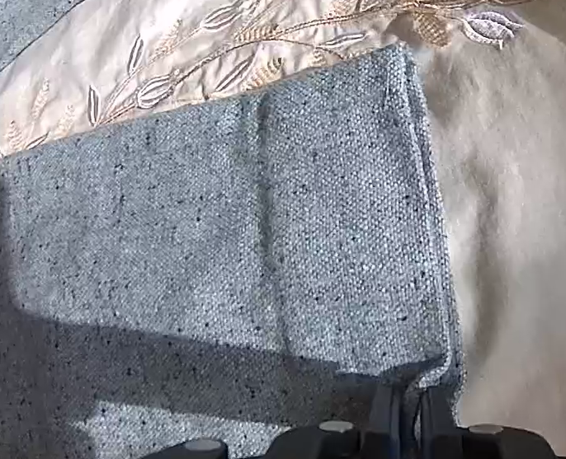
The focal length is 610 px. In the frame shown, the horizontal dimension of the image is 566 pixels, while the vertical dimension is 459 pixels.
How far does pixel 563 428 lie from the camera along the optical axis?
0.483ft

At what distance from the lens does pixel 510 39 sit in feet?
0.541

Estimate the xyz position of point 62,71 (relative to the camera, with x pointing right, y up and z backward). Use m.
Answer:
(-0.104, 0.071, -0.263)

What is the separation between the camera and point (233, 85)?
0.219 metres

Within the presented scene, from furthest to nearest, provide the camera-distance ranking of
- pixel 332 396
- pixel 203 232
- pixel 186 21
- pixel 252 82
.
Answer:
pixel 186 21 → pixel 252 82 → pixel 203 232 → pixel 332 396

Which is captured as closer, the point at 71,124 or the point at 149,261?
the point at 149,261

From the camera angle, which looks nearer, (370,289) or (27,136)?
(370,289)

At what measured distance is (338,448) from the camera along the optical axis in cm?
9.6

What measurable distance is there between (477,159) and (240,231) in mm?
72

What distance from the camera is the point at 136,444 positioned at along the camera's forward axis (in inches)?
7.26

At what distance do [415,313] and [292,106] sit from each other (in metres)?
0.074

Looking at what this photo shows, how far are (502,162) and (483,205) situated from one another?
0.51 inches

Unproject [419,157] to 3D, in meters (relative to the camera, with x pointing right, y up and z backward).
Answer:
(0.037, 0.020, -0.165)

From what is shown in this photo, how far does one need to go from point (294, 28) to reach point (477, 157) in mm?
92

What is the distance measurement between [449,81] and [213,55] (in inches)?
3.84

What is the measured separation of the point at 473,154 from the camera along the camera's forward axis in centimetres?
16.1

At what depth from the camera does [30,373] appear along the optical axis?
209 mm

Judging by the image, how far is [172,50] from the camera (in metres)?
0.241

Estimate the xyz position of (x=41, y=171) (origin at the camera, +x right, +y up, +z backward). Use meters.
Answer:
(-0.098, 0.023, -0.233)

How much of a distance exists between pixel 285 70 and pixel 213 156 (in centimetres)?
4.2

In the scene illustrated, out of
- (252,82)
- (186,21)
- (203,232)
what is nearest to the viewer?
(203,232)

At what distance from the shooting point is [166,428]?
7.12 inches

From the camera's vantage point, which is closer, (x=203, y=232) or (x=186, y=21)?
(x=203, y=232)
